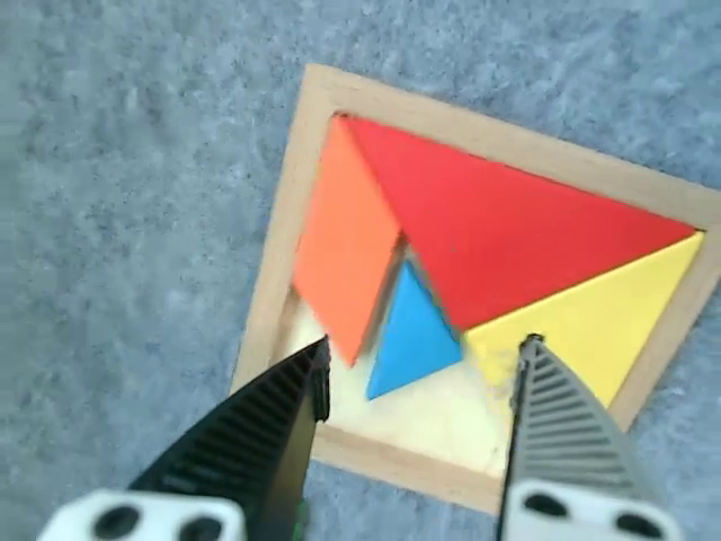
Need depth of the pale bare floor at 451,410 from the camera. Answer in inches.
=> 7 in
More than 4.5 in between the camera and the point at 232,316?
=> yep
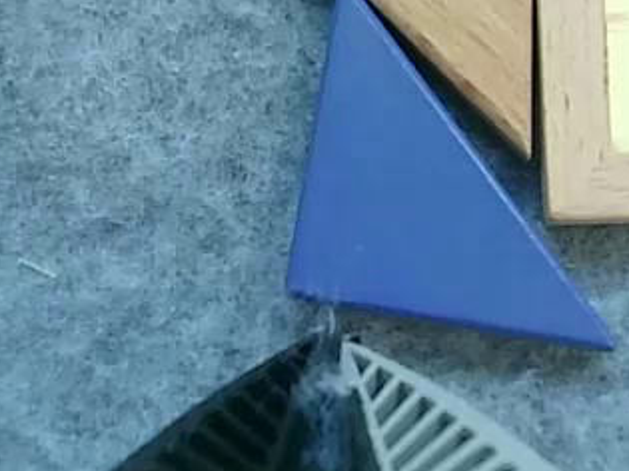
Need depth of the dark blue triangle at 416,208 from the camera. Answer in inches.
=> 5 in
More than 7 in between the camera and the point at 568,352?
=> nope
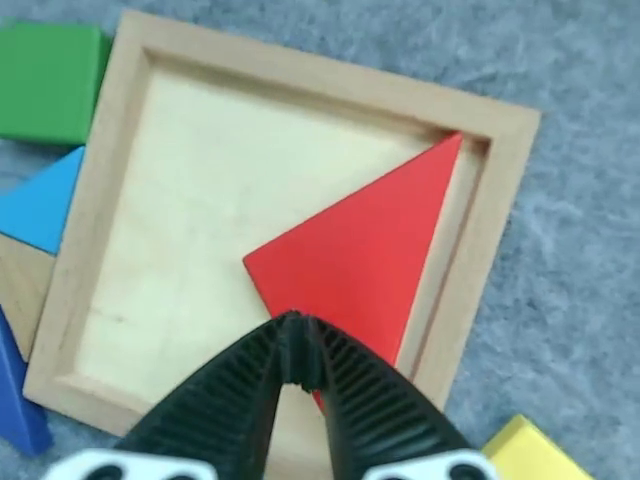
Need depth of the tray at 300,79 from the camera. Answer in inches.
=> 5 in
More than 2 in between the camera and the point at 357,132?
=> yep
